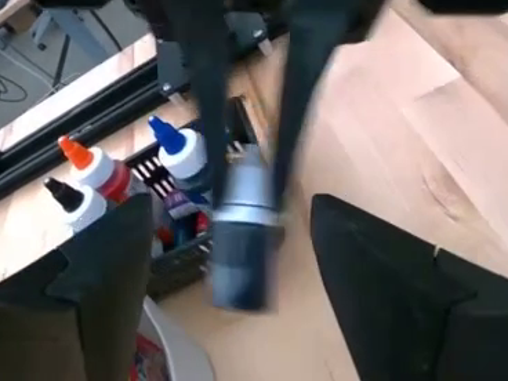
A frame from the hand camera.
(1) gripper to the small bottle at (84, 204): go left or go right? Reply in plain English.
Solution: I'd say left.
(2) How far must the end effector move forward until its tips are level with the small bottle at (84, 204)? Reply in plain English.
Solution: Roughly 15.1 centimeters ahead of the tips.
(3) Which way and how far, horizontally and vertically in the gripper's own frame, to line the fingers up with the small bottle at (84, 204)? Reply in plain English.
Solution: Move the gripper 7.9 centimeters left and 7.8 centimeters down.
